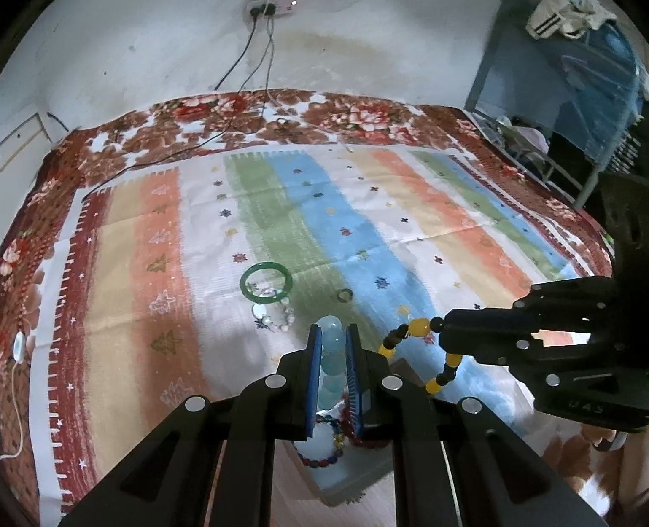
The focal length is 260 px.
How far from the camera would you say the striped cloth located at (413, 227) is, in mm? Approx. 509 mm
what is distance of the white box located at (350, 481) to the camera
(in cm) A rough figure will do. Approx. 20 cm
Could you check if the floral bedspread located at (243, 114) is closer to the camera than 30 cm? Nope
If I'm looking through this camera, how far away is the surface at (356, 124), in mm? Approx. 877 mm
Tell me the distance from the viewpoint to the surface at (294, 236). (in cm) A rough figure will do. Approx. 44 cm
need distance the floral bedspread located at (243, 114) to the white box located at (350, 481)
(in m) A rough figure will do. Approx. 0.98 m
